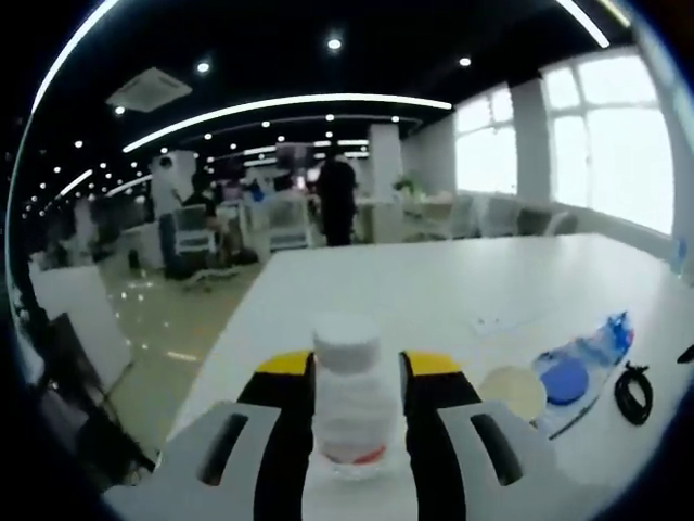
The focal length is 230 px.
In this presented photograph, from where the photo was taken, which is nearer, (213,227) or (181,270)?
(213,227)

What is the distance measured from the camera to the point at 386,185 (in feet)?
17.743

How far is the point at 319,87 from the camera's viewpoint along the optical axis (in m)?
3.119

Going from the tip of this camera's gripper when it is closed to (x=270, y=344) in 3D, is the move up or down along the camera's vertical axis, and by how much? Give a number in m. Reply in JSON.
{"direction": "down", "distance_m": 0.097}

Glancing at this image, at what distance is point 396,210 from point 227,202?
92.93 inches

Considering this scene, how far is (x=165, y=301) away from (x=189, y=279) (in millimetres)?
467

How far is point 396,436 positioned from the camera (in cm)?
18.1

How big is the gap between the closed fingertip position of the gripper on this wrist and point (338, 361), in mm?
28

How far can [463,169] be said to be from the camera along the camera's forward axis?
388.2 centimetres

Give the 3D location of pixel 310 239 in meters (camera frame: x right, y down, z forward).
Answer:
(-0.484, -0.155, 2.376)

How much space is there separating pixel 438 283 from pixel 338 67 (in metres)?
3.593

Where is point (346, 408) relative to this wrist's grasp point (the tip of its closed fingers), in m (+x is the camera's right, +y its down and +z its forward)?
(-0.003, 0.030, -0.024)

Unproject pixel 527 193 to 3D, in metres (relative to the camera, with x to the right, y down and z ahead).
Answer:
(2.261, -0.801, 2.368)

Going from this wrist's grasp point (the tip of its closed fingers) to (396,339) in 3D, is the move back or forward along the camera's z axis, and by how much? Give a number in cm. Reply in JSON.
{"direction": "forward", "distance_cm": 22.7}

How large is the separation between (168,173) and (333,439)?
11.555ft

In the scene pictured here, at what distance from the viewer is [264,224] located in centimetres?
223.9

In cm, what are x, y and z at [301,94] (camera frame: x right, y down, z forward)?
(-91.7, -265.2, 310.4)

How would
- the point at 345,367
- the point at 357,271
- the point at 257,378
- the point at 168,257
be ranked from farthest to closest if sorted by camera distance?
the point at 168,257 → the point at 357,271 → the point at 345,367 → the point at 257,378

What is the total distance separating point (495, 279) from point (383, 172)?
5225 mm

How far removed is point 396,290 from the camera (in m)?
0.523

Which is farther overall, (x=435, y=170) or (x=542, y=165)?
(x=435, y=170)

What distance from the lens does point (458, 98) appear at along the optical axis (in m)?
3.433

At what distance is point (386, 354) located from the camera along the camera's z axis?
0.317 metres

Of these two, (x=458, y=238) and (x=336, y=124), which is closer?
(x=458, y=238)

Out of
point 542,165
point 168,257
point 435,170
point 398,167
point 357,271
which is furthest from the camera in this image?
point 398,167

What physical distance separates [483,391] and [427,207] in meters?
3.116

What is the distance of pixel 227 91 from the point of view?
2567 millimetres
